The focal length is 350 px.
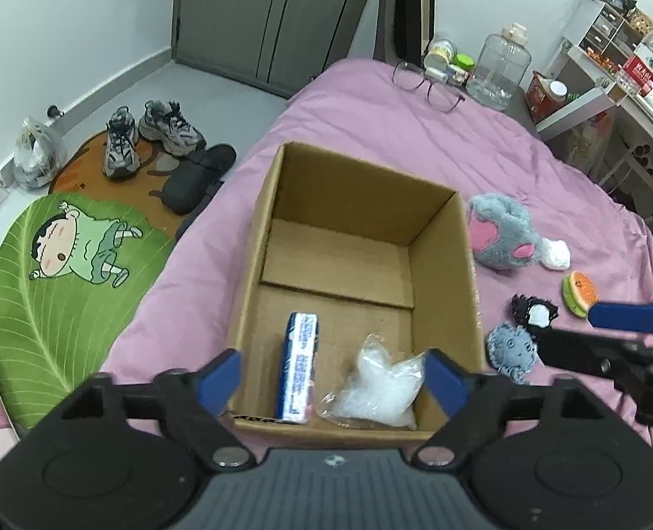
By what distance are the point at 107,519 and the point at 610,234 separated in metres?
0.738

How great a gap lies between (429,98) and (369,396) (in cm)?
51.6

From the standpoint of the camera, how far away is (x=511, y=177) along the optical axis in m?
0.491

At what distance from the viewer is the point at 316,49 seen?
3.591ft

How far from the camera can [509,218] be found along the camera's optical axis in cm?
33.7

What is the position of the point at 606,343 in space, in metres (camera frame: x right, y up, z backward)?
(0.118, -0.033, -0.110)

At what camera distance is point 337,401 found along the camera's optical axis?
9.97 inches

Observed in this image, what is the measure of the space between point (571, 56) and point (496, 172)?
2.039 feet

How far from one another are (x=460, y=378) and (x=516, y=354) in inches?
9.71

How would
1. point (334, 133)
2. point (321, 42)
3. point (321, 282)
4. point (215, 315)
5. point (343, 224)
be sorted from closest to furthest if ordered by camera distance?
point (215, 315) < point (321, 282) < point (343, 224) < point (334, 133) < point (321, 42)

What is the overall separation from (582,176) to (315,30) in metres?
0.978

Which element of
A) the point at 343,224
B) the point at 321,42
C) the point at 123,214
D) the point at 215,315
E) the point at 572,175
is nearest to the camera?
the point at 215,315

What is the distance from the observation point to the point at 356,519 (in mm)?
44

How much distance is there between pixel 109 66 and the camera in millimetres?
960

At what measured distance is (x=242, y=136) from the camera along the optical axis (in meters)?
1.096

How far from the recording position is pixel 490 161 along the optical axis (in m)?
0.492

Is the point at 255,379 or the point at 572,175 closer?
the point at 255,379

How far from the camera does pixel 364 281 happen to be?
12.39 inches

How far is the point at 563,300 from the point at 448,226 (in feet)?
0.758

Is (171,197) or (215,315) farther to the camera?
(171,197)

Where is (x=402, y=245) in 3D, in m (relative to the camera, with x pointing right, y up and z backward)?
(0.077, 0.019, -0.350)

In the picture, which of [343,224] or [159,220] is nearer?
[343,224]

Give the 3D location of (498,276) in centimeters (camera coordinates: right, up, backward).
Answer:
(19.6, -1.3, -36.8)
